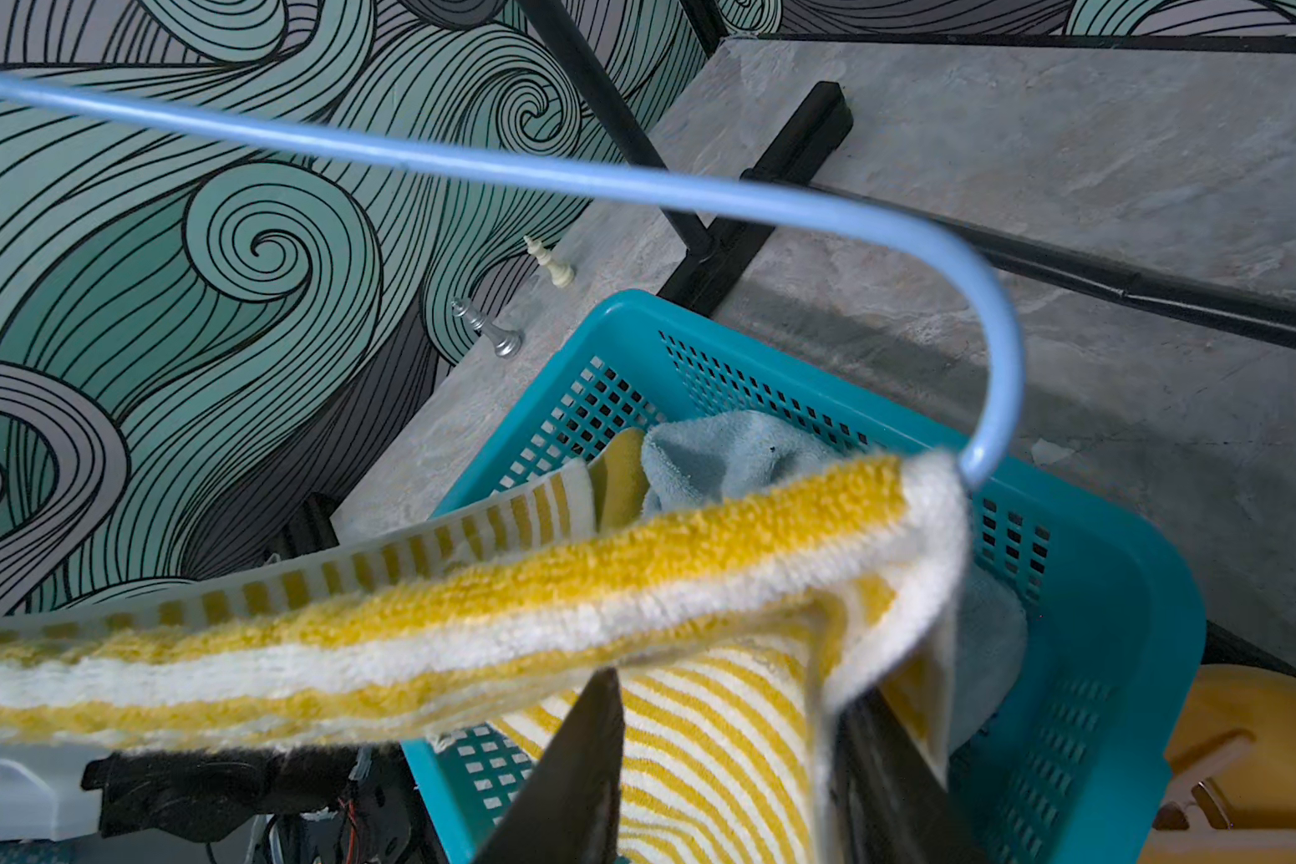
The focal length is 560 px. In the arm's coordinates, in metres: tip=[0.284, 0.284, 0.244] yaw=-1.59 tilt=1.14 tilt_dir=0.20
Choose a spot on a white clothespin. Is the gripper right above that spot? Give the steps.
White clothespin: at (1203, 839)
Going straight down, the gripper lands at: (939, 781)
Offset right in the image ~ 0.094 m
Offset up in the image ~ -0.019 m
Image right, in the arm's axes = (cos(yaw), sin(yaw)) = (cos(-1.59), sin(-1.59)) = (-0.019, -1.000)
Image up, in the arm's axes = (-sin(yaw), cos(yaw)) = (1.000, -0.019)
Move = offset right * image right + offset up * image up = 0.094 * (-0.019, -1.000) + (-0.019) * (1.000, -0.019) = (-0.021, -0.094) m
Goal = tip + move = (0.284, 0.284) + (-0.021, -0.094) = (0.263, 0.190) m
Distance to move = sqrt((-0.021)**2 + (-0.094)**2) = 0.096 m
Lined up (within 0.02 m)? 0.096 >= 0.02, so no
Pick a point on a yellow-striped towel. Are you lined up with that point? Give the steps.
Yellow-striped towel: at (752, 606)
Going straight down, the gripper lands at: (939, 781)
Offset right in the image ~ 0.011 m, ignoring height (the point only appears left of the landing spot because of the viewpoint)
Offset up in the image ~ 0.010 m
Image right, in the arm's axes = (cos(yaw), sin(yaw)) = (cos(-1.59), sin(-1.59)) = (-0.019, -1.000)
Image up, in the arm's axes = (-sin(yaw), cos(yaw)) = (1.000, -0.019)
Move = offset right * image right + offset up * image up = 0.011 * (-0.019, -1.000) + 0.010 * (1.000, -0.019) = (0.010, -0.011) m
Goal = tip + move = (0.284, 0.284) + (0.010, -0.011) = (0.294, 0.273) m
Distance to move = sqrt(0.010**2 + (-0.011)**2) = 0.015 m
Lined up (within 0.02 m)? 0.015 < 0.02, so yes
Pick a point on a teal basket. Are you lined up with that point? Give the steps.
Teal basket: at (1059, 776)
Going straight down, the gripper lands at: (939, 781)
Offset right in the image ~ 0.050 m
Offset up in the image ~ -0.003 m
Image right, in the arm's axes = (cos(yaw), sin(yaw)) = (cos(-1.59), sin(-1.59)) = (-0.019, -1.000)
Image up, in the arm's axes = (-sin(yaw), cos(yaw)) = (1.000, -0.019)
Move = offset right * image right + offset up * image up = 0.050 * (-0.019, -1.000) + (-0.003) * (1.000, -0.019) = (-0.004, -0.050) m
Goal = tip + move = (0.284, 0.284) + (-0.004, -0.050) = (0.280, 0.234) m
Distance to move = sqrt((-0.004)**2 + (-0.050)**2) = 0.050 m
Lined up (within 0.02 m)? 0.050 >= 0.02, so no
